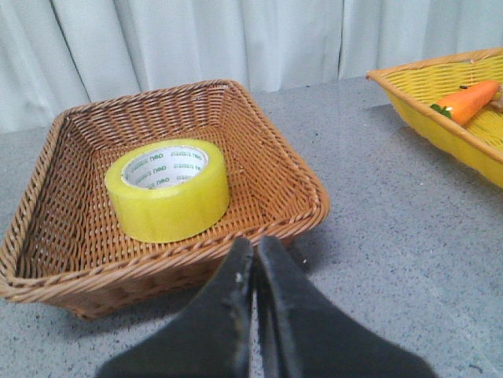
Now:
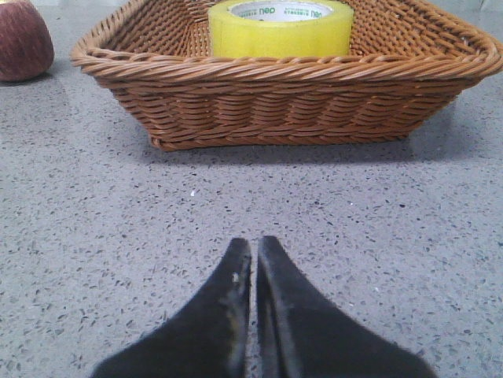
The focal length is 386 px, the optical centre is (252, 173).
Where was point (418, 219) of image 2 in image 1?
hidden
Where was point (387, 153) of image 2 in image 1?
hidden
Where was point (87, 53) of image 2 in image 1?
[8, 284]
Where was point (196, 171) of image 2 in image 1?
[118, 337]
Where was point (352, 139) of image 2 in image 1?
hidden
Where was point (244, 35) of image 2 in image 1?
[138, 205]
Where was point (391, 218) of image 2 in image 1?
hidden
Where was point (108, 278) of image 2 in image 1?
out of view
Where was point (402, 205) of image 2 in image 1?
hidden
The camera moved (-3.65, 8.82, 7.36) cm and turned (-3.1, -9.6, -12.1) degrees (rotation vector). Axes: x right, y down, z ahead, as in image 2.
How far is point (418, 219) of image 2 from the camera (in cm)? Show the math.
Same point in image 1: hidden, so can't triangulate
Depth by eye ≈ 19.9 cm
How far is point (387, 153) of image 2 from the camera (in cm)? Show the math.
Same point in image 1: hidden, so can't triangulate
Depth by eye ≈ 25.2 cm
